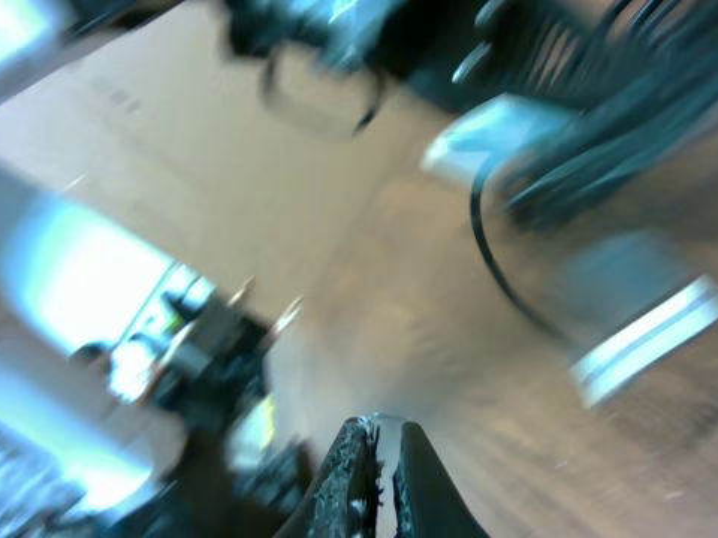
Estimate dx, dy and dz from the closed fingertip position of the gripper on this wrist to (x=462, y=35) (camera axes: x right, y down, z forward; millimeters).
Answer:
(32, -123, 84)

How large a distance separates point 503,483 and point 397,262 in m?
0.383

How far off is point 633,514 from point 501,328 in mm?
181

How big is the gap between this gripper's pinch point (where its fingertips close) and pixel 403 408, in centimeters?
36.6

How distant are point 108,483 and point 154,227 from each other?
0.635m

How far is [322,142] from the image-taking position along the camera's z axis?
931 millimetres

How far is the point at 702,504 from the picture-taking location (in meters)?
0.205

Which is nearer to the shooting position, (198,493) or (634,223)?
(634,223)

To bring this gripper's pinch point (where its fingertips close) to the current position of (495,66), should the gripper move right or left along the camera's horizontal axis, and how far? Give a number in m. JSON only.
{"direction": "right", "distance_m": 0.045}

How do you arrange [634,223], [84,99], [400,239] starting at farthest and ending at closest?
[84,99]
[400,239]
[634,223]

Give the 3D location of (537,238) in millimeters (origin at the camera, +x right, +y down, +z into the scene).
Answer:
(159, -27, 421)

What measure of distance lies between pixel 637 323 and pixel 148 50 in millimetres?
867

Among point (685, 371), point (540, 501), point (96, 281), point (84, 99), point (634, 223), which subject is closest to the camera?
point (685, 371)

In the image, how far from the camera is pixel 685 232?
0.292m

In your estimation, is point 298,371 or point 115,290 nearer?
point 298,371

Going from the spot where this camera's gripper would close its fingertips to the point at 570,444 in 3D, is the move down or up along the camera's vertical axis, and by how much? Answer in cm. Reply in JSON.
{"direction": "down", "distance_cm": 7.0}

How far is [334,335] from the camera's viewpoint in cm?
69.1

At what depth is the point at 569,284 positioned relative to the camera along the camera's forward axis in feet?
1.163

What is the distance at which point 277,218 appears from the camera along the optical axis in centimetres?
95.8

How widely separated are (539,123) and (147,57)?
842 millimetres

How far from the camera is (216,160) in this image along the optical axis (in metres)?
0.916

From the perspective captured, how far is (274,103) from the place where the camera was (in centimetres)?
89.8

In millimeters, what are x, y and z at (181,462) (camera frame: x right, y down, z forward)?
(-140, 154, 397)

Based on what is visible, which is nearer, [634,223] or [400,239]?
[634,223]

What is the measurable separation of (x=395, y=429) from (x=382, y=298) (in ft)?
0.724

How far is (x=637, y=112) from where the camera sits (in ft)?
0.556

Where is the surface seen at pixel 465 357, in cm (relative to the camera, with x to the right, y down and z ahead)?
(9.2, 7.6, 41.1)
